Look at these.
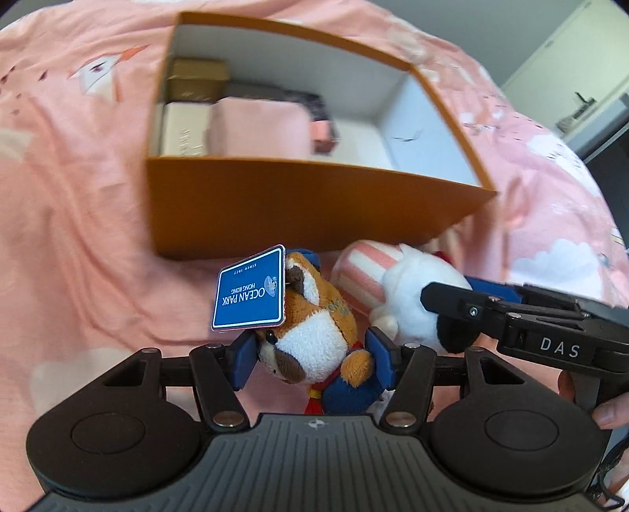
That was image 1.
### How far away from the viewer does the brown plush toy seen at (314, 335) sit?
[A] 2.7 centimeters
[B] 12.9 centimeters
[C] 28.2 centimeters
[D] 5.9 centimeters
B

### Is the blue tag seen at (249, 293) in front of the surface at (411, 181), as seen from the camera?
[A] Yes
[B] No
A

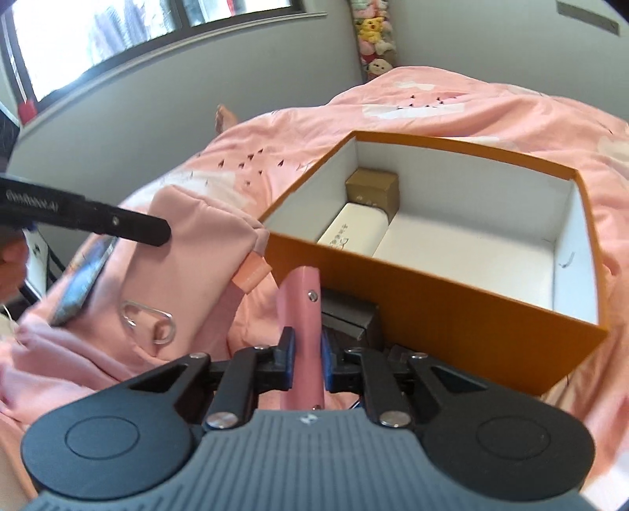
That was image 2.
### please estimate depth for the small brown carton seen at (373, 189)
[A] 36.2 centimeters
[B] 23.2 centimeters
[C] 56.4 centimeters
A

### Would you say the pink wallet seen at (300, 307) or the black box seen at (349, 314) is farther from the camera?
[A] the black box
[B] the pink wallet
A

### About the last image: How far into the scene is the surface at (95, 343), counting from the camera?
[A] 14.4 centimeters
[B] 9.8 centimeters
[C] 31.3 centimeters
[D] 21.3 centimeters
D

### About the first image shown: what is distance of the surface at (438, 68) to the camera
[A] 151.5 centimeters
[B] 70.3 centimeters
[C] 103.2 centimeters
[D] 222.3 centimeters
B

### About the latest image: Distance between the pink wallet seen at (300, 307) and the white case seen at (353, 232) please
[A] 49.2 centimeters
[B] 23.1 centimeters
B

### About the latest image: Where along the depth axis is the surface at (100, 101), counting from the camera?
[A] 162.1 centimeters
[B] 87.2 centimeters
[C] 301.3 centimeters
B

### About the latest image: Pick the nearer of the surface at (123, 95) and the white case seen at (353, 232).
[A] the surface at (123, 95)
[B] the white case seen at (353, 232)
B

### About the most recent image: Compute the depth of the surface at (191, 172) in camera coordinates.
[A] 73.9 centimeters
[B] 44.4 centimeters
B

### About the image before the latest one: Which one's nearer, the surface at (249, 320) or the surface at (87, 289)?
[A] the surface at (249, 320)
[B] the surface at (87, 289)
A

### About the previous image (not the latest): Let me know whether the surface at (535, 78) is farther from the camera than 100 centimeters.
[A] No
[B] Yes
B

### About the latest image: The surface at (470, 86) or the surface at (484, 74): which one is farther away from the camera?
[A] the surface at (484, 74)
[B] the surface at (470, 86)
A

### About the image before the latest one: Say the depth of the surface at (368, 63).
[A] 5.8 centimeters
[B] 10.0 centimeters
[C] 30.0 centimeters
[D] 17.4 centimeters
C

